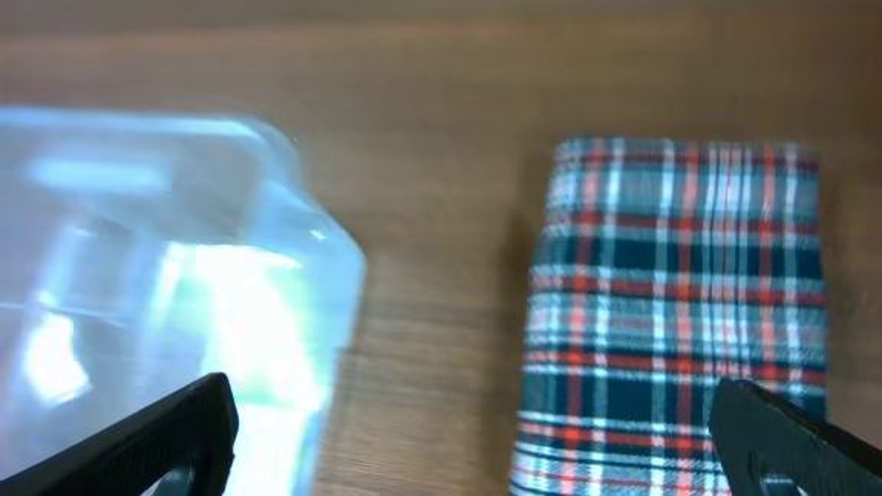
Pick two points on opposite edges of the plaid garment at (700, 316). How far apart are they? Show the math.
Physical size ≈ 14.7 cm
Opposite edges: (529, 316), (823, 316)
Apparent size = 823 - 529 = 294 px
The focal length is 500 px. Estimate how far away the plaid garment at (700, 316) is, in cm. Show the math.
Distance = focal length × physical size / apparent size = 500 × 14.7 / 294 = 25.0 cm
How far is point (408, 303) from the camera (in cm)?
32.0
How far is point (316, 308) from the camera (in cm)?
32.6
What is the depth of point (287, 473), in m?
0.30
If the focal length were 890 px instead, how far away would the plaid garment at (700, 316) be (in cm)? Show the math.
Distance = focal length × physical size / apparent size = 890 × 14.7 / 294 = 44.5 cm
